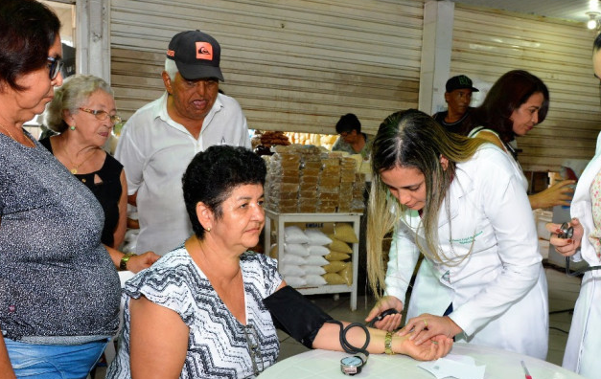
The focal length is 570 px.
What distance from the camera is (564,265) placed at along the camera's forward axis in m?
7.02

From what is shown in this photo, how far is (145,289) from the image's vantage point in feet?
5.15

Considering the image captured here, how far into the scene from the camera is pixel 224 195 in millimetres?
1763

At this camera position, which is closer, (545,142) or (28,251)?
(28,251)

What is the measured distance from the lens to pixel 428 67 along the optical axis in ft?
22.2

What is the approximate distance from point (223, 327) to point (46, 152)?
70 cm

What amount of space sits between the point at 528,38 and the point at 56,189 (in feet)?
23.7

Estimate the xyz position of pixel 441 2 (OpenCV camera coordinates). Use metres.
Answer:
(1.66, -2.20, 6.71)

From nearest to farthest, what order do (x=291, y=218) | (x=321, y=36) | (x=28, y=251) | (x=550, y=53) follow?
(x=28, y=251) → (x=291, y=218) → (x=321, y=36) → (x=550, y=53)

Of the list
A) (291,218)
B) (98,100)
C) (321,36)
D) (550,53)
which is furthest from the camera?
(550,53)

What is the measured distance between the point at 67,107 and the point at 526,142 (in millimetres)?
6432

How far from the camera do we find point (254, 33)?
617 centimetres

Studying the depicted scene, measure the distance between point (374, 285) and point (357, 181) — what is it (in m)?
2.93

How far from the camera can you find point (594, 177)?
1936 mm

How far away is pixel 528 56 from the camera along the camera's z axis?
7.44 meters

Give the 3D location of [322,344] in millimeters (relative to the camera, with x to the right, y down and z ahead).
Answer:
(73, 510, 1855)

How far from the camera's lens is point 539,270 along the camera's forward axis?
1981mm

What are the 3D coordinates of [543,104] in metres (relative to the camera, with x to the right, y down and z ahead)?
(1.28, -0.45, 2.95)

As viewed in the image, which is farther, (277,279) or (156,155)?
(156,155)

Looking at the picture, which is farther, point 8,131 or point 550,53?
point 550,53

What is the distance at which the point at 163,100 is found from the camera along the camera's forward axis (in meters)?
3.24

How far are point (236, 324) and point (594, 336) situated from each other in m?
1.16

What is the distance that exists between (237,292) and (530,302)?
3.53 ft
